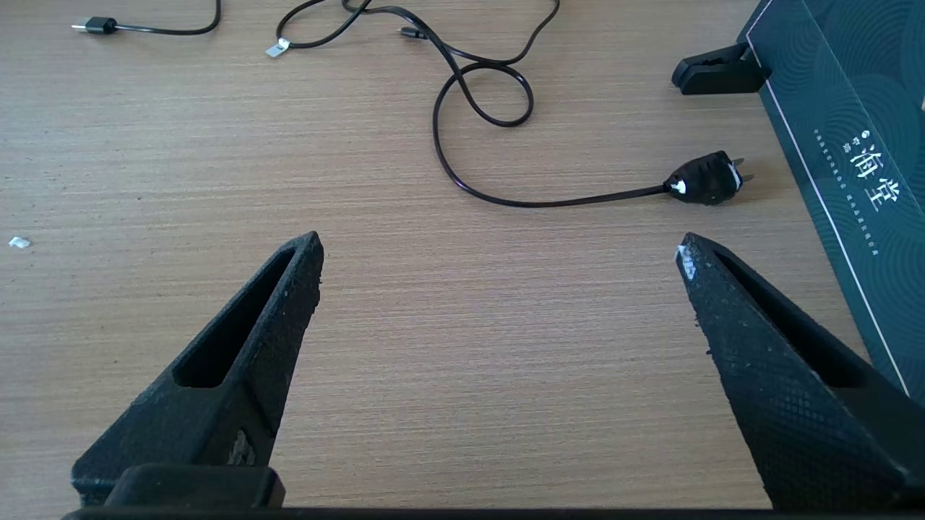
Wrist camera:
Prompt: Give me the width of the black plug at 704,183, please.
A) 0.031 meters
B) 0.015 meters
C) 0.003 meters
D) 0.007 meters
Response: A)

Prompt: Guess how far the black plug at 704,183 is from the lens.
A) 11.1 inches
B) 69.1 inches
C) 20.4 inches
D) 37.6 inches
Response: A)

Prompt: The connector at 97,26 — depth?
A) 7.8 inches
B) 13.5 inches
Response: B)

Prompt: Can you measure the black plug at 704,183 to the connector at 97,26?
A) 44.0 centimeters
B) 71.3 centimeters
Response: A)

